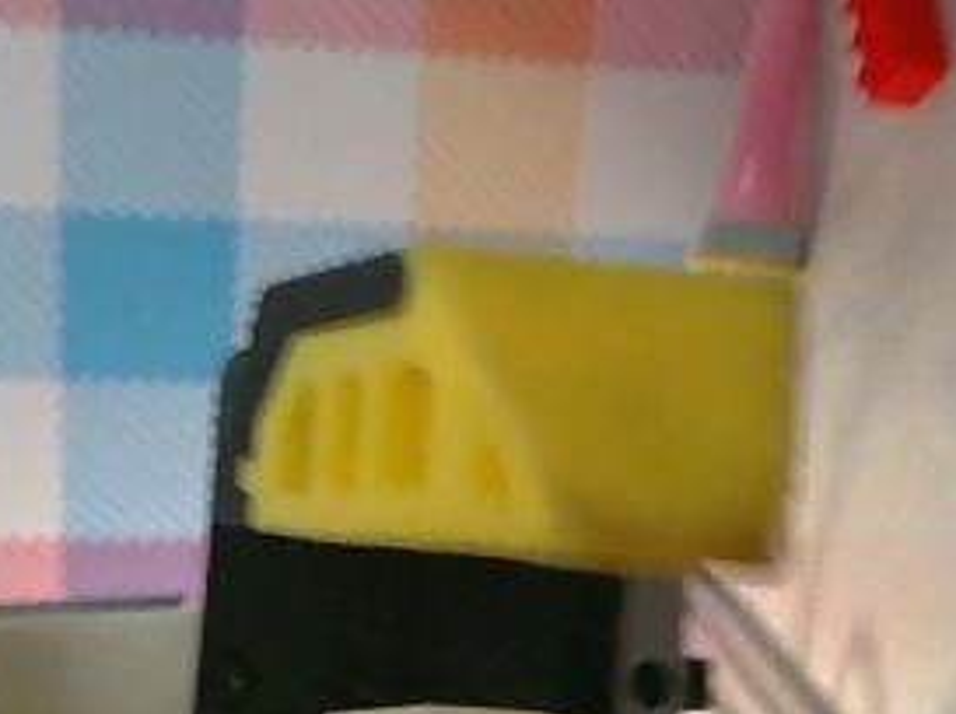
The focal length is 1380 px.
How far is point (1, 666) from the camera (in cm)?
16.6
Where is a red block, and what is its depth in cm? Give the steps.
Location: (891, 1)
Edges: (851, 23), (941, 8)
Size in pixels = √((941 − 851)² + (23 − 8)²) = 91 px
True size ≈ 3.3 cm
Depth = focal length × true size ÷ size in pixels = 1380 × 3.3 ÷ 91 = 50.0 cm
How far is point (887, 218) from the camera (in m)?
0.55
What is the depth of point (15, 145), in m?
0.66
